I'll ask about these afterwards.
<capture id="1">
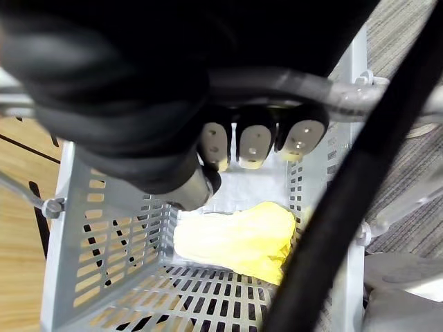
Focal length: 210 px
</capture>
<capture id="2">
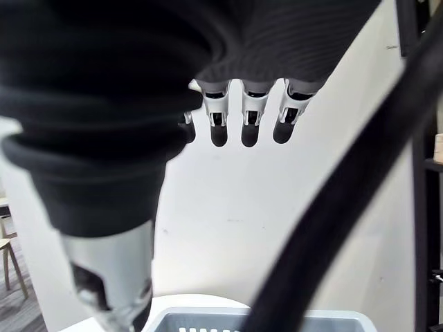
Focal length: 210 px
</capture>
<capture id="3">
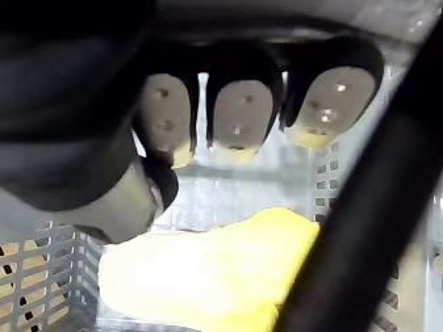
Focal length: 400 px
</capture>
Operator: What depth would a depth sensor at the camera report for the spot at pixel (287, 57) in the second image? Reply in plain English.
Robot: The camera's distance to the spot at pixel (287, 57) in the second image comes out to 6.9 cm.
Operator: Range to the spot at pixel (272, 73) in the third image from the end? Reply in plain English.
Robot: From where the picture was taken, the spot at pixel (272, 73) in the third image from the end is about 6.5 cm away.
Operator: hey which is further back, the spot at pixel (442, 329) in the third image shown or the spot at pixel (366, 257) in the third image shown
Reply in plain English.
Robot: Seen from the camera, of the spot at pixel (442, 329) in the third image shown and the spot at pixel (366, 257) in the third image shown the further one is the spot at pixel (442, 329) in the third image shown.
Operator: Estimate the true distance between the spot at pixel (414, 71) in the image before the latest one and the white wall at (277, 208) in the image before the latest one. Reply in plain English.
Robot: The straight-line distance between the spot at pixel (414, 71) in the image before the latest one and the white wall at (277, 208) in the image before the latest one is 47.9 cm.
